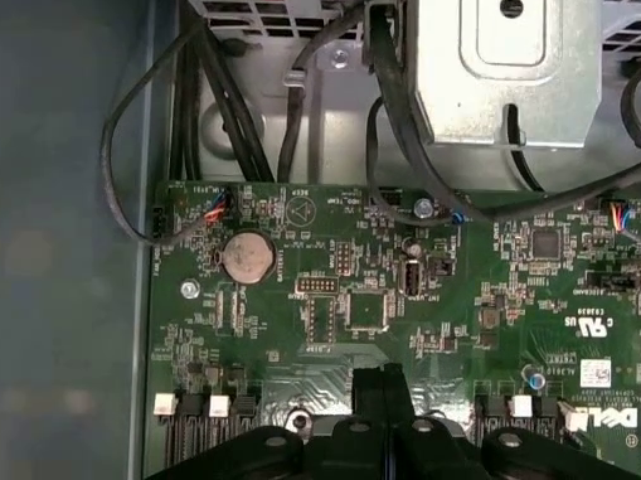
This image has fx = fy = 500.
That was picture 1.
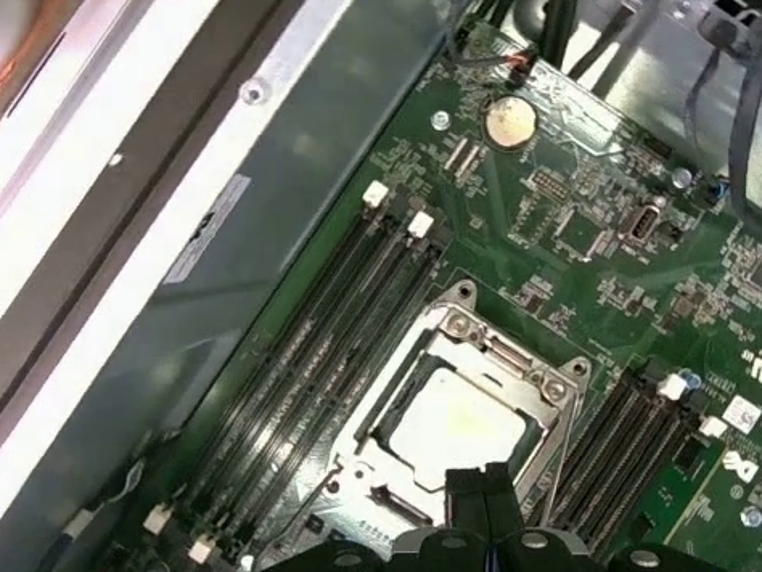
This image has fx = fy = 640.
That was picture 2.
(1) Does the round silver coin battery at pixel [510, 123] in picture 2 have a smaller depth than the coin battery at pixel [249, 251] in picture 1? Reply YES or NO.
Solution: NO.
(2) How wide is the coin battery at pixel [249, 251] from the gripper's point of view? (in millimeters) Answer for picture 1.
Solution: 22 mm.
